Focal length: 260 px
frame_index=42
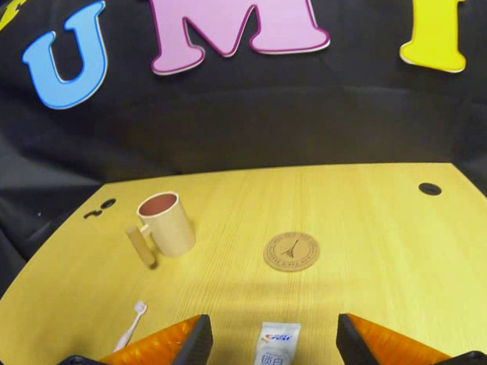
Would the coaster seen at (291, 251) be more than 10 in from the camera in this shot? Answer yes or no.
yes
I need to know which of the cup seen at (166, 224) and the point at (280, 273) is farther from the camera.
the cup seen at (166, 224)
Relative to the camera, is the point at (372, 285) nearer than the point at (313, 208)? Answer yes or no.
yes
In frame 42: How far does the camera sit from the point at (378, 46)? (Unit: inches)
15.0 in
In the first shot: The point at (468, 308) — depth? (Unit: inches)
7.3 in
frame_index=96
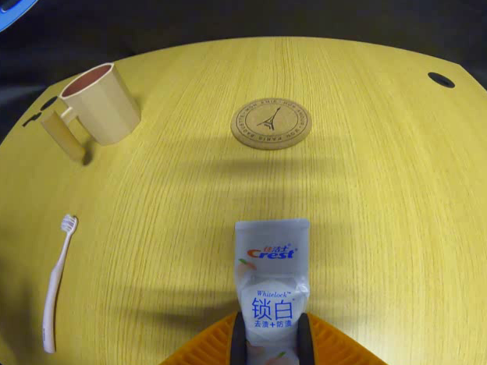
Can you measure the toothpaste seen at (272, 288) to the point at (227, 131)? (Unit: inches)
8.2 in
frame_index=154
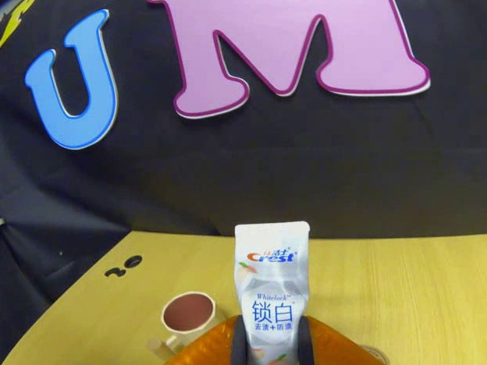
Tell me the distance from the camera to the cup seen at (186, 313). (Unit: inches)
11.8 in
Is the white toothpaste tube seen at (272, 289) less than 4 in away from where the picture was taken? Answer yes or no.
no
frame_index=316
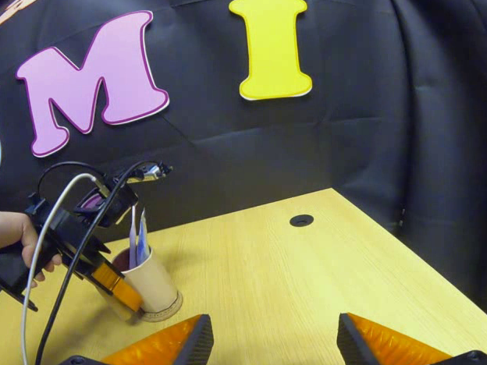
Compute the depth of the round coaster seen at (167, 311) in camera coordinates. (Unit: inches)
13.5 in
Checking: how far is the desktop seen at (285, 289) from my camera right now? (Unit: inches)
13.5 in
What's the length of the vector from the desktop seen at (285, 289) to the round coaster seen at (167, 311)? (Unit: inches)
7.7 in
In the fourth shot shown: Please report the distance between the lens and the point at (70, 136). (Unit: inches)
18.7 in
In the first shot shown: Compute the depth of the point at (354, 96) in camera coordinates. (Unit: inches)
18.6 in
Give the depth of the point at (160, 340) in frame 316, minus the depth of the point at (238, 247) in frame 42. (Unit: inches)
-12.2 in
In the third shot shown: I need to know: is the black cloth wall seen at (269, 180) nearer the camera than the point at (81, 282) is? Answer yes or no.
yes
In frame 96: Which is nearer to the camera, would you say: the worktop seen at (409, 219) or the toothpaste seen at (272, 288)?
the toothpaste
